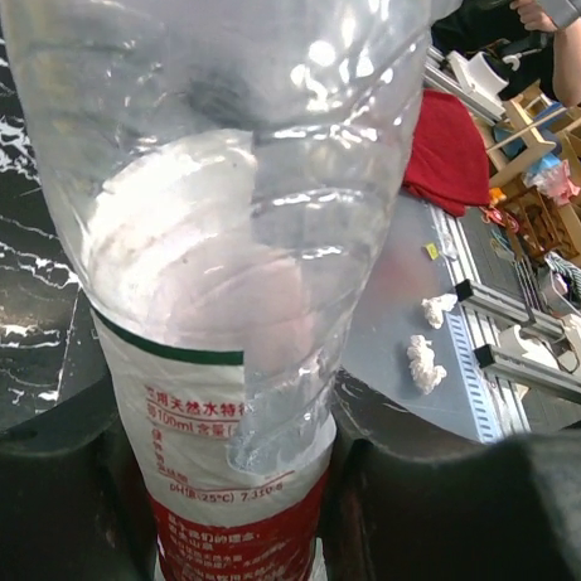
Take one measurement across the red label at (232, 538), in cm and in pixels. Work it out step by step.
Physical span ≈ 2.9 cm
Edge pixels: (161, 548), (315, 527)
Span in pixels = sqrt((315 - 161)^2 + (548 - 527)^2) = 155 px
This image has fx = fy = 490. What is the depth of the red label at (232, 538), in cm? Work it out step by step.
Depth = focal length * physical span / span in pixels = 490 * 2.9 / 155 = 9.2 cm
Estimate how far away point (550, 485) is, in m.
0.033
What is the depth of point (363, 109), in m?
0.061
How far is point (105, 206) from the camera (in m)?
0.061
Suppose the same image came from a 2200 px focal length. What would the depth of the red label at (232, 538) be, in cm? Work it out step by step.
Depth = focal length * physical span / span in pixels = 2200 * 2.9 / 155 = 41.2 cm
